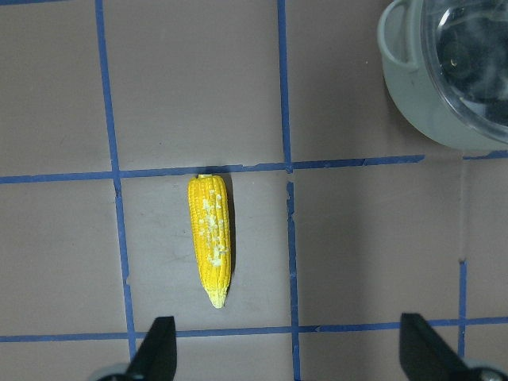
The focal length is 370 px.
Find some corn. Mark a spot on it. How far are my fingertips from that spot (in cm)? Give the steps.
Where the fingertips would meet: at (284, 324), depth ≈ 16.0 cm
Corn: at (207, 194), depth ≈ 46.0 cm
Forward = object depth - fingertip depth = 46.0 - 16.0 = 30.0 cm
Right of the fingertips ≈ -7.3 cm
Down from the fingertips ≈ -5.4 cm
Total distance = √(forward² + right² + down²) = √(30.0² + (-7.3)² + (-5.4)²) = 31.3 cm
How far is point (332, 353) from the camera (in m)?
0.535
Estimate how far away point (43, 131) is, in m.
0.499
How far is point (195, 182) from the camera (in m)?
0.465
